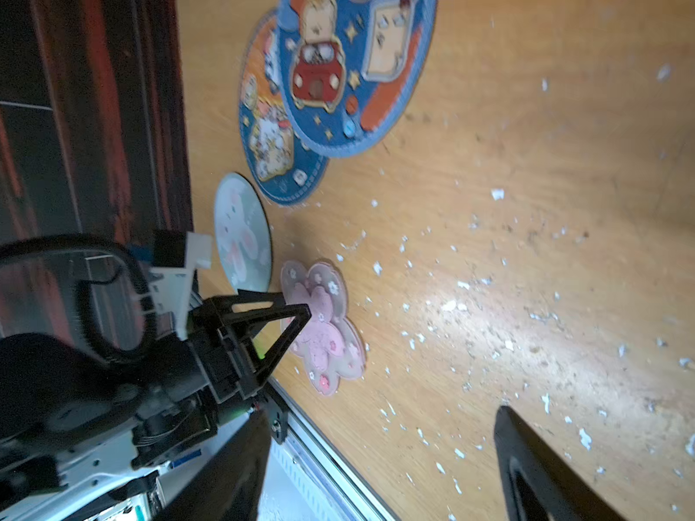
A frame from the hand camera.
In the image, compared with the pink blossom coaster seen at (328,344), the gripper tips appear lower.
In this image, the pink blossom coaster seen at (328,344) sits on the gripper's left.
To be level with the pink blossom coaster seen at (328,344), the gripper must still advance 184 millimeters.
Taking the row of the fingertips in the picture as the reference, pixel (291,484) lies below it.
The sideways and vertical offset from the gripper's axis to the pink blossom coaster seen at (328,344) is 50 millimeters to the left and 133 millimeters down.
